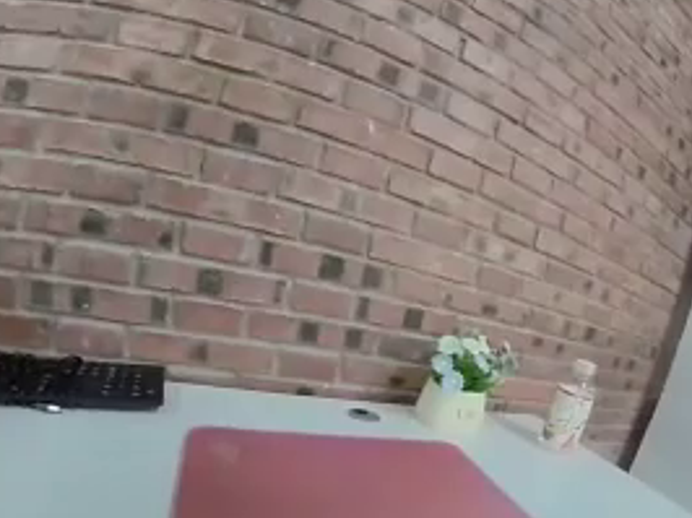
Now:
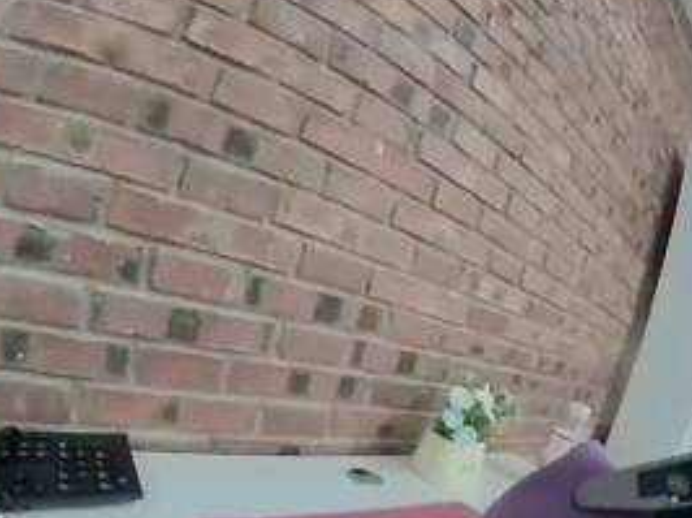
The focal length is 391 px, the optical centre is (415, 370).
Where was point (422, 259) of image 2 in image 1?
[423, 222]
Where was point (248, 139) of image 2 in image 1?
[252, 130]
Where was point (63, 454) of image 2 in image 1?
[111, 375]
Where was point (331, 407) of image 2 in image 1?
[340, 355]
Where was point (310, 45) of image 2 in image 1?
[299, 46]
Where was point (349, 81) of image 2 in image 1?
[338, 72]
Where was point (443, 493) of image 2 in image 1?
[435, 434]
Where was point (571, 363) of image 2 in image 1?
[604, 329]
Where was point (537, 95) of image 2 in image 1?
[538, 60]
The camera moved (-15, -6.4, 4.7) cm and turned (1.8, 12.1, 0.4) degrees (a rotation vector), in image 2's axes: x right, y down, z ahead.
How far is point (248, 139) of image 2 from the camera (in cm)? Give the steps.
In image 1: (252, 130)
Lens distortion: too large to triangulate
Depth by eye ≈ 42.3 cm
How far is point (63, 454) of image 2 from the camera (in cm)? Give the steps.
In image 1: (111, 375)
Lens distortion: too large to triangulate
Depth by eye ≈ 31.9 cm
